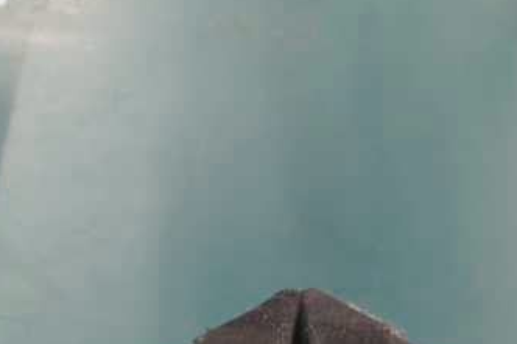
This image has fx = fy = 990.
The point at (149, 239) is 0 centimetres above the work surface.
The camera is 27 centimetres above the work surface.
